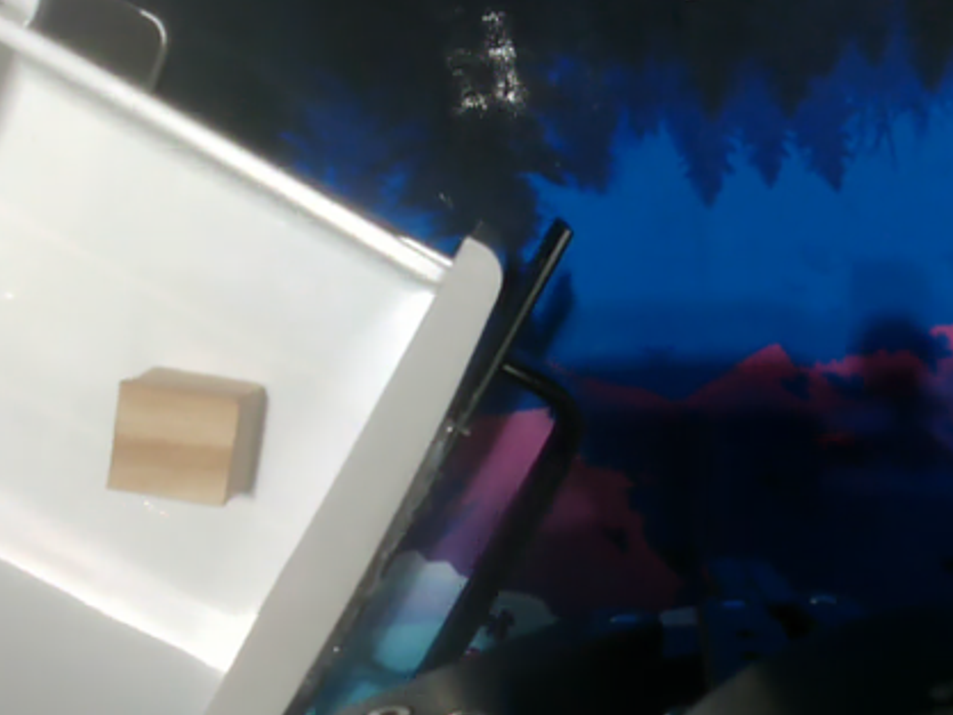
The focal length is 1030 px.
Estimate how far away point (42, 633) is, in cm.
28.5
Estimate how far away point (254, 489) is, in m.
0.30
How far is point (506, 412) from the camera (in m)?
0.41
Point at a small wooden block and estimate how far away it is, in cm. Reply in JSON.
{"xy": [186, 437], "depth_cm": 27.2}
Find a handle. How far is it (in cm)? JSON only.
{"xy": [533, 423], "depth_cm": 40.7}
